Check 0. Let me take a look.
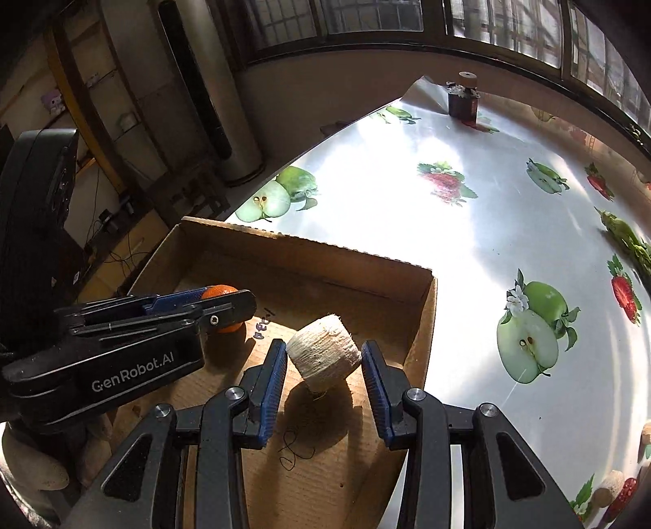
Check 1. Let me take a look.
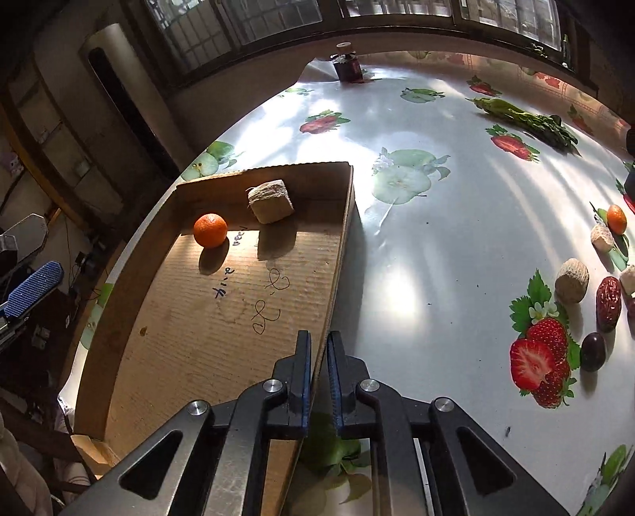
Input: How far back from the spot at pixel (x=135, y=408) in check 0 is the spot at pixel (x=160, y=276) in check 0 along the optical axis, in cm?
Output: 4.9 cm
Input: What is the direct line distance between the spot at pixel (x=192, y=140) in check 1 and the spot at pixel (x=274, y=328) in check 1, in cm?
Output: 201.6 cm
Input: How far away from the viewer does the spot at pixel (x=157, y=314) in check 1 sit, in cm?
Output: 18.6 cm
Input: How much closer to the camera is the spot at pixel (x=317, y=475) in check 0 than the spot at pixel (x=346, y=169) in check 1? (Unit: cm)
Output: 6.6 cm
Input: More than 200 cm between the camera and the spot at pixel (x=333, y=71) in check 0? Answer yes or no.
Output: no
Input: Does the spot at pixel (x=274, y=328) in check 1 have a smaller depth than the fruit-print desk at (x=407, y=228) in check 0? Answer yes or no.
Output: yes
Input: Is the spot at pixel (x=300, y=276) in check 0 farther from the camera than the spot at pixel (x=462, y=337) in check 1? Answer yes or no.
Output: yes
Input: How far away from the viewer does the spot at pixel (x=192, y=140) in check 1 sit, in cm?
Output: 156.0 cm
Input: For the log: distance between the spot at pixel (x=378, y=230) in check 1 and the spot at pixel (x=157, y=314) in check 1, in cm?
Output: 20.2 cm
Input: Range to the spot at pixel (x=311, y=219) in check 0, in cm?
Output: 22.7 cm
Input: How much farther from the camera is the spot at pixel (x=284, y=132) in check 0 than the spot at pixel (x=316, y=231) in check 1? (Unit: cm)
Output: 133.1 cm
